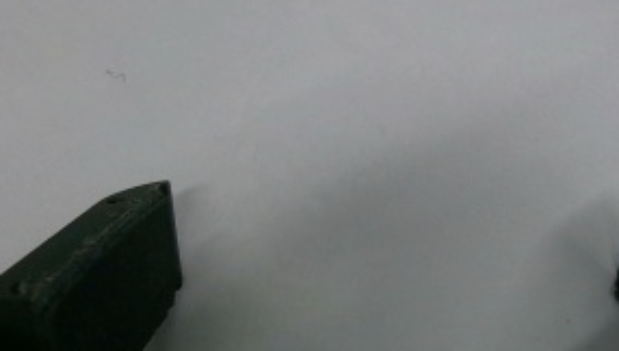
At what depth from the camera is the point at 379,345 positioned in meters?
0.097

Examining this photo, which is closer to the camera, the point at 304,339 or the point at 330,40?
the point at 304,339

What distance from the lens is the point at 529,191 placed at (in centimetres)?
10.7

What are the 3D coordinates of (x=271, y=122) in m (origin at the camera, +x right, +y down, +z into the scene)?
(-0.009, -0.014, 0.123)

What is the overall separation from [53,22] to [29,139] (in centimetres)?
3.9

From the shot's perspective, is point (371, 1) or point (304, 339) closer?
point (304, 339)

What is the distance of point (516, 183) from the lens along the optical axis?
4.26 inches

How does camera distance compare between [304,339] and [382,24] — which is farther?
[382,24]

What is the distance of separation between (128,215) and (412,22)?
9.4 centimetres

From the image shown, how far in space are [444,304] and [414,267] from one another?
10mm

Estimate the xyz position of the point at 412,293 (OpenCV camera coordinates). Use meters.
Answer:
(0.023, 0.026, 0.101)

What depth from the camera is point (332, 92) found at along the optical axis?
0.125 meters

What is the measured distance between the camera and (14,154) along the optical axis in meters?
0.127

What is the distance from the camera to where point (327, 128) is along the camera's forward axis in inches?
4.73

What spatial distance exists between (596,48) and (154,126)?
121 mm

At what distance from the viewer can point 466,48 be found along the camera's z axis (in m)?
0.126

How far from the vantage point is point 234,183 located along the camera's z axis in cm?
11.7

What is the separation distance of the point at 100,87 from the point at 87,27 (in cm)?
2.3

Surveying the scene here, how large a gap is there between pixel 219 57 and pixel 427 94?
5.8 centimetres

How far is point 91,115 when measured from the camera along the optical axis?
5.09 inches

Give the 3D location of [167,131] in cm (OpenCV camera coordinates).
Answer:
(-3.6, -1.1, 12.5)
